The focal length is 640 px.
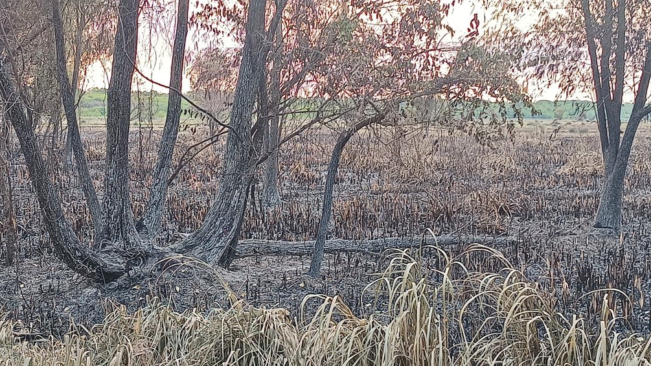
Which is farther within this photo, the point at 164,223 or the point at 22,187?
the point at 22,187

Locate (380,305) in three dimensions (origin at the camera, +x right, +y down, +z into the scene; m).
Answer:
(0.47, 1.04, 5.40)

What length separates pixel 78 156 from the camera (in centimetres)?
585

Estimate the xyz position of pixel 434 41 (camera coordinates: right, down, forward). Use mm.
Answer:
(914, -1192, 5355)

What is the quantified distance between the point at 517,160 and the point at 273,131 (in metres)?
9.39

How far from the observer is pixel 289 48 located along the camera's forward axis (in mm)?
6517

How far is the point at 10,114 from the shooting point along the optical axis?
510 centimetres

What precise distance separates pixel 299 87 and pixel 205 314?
8.50 feet

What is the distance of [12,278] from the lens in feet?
19.8

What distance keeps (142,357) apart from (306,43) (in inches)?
146

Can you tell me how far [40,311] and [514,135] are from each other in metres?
4.33

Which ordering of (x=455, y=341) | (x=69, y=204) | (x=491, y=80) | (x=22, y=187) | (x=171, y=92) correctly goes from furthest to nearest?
(x=22, y=187) → (x=69, y=204) → (x=171, y=92) → (x=491, y=80) → (x=455, y=341)

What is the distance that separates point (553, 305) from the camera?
12.7 ft

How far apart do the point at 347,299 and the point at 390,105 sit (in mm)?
1679

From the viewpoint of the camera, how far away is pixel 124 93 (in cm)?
575

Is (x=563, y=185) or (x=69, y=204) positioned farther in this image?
(x=563, y=185)

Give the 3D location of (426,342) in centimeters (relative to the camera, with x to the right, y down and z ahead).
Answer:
(51, 81, 323)

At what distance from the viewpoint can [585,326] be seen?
4289 millimetres

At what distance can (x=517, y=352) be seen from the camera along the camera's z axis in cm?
344

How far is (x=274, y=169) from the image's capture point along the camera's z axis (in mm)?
10069

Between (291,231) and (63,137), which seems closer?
(291,231)

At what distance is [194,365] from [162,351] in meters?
0.46

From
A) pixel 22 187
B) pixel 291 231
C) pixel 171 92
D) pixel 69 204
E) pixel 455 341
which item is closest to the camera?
pixel 455 341
